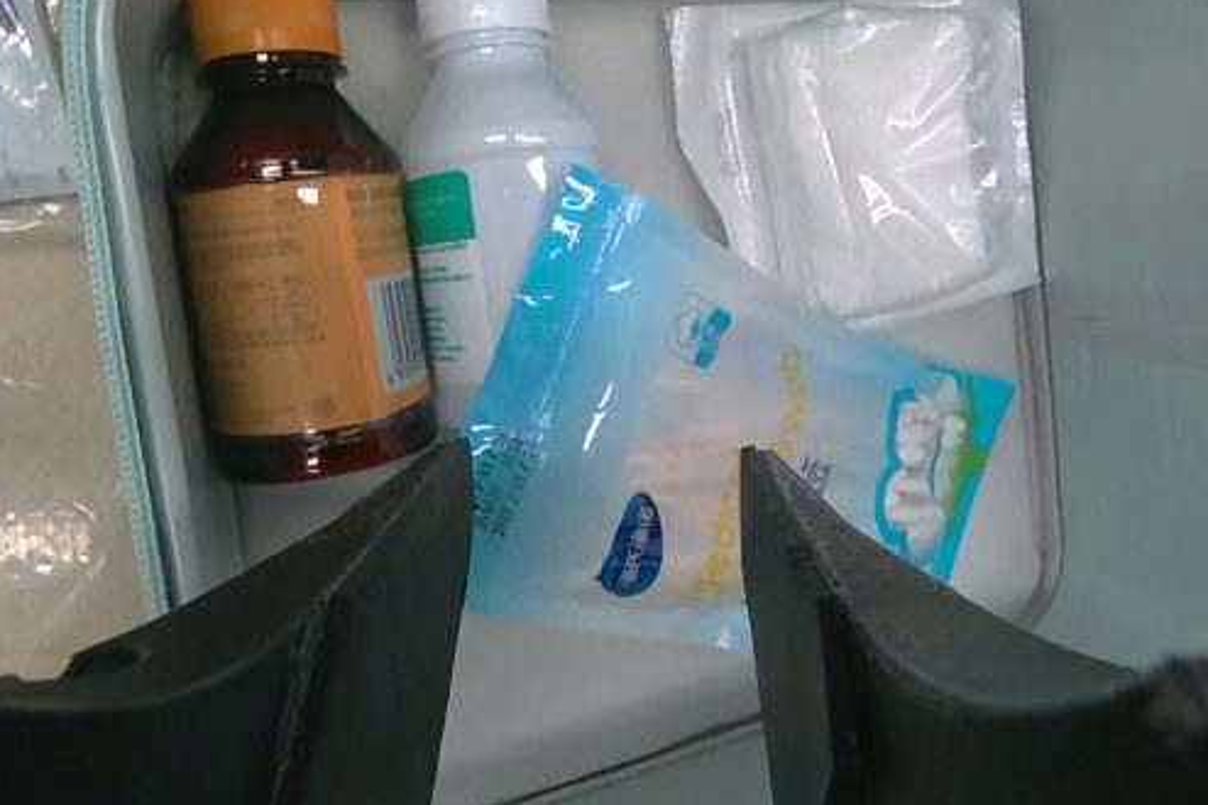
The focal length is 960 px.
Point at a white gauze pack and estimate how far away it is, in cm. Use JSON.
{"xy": [849, 130], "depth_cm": 25.4}
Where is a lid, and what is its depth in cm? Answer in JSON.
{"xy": [240, 8], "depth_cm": 18.3}
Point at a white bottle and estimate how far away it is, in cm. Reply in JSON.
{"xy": [497, 140], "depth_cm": 19.6}
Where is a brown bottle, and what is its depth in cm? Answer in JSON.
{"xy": [284, 184], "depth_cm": 18.0}
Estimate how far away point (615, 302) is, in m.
0.20
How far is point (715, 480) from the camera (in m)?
0.22
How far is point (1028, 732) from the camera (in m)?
0.04
